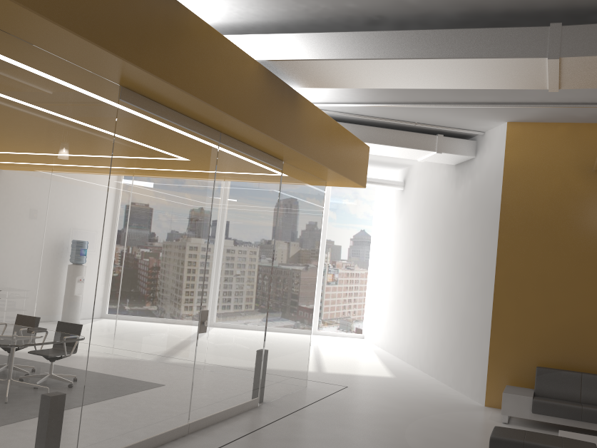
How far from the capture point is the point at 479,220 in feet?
35.0

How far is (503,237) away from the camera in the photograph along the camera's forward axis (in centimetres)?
985

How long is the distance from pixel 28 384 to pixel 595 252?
795cm

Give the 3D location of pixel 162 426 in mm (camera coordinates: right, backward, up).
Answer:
(-1356, -6368, -2017)

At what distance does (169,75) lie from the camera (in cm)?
522

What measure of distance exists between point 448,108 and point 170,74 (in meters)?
5.48

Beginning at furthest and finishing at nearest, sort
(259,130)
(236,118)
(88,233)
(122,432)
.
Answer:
(259,130) > (236,118) > (122,432) > (88,233)

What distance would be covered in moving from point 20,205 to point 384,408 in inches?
240

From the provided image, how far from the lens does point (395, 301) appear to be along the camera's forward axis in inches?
592

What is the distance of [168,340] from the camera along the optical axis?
6.37 metres

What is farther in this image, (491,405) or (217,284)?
(491,405)

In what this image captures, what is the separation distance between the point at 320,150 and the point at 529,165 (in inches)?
141

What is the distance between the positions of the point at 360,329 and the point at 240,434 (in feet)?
36.1

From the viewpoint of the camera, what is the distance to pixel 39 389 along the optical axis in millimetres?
4823

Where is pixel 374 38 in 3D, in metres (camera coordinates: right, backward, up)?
(0.76, -6.33, 1.87)

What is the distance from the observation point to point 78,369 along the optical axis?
519cm

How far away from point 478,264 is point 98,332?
694cm

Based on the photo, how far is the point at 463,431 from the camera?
8.02 metres

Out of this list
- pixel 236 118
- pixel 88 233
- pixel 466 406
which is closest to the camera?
pixel 88 233

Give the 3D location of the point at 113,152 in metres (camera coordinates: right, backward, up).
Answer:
(-1.56, -5.42, 0.61)

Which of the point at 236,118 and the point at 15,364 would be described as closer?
the point at 15,364

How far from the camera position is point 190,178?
653 cm

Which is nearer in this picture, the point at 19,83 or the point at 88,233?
the point at 19,83
